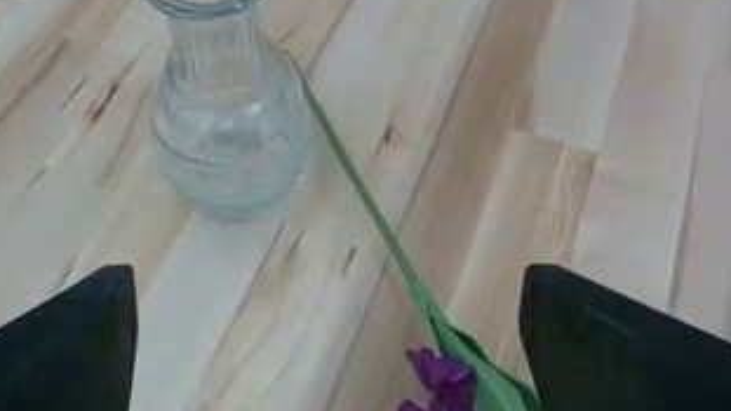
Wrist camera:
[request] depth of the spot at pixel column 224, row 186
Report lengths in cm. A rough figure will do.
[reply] 34 cm
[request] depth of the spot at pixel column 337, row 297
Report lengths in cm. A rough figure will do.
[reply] 35 cm
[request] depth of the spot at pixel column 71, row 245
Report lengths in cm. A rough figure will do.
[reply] 36 cm
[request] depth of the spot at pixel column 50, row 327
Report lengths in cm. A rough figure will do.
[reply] 8 cm
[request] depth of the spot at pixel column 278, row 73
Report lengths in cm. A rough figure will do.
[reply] 32 cm
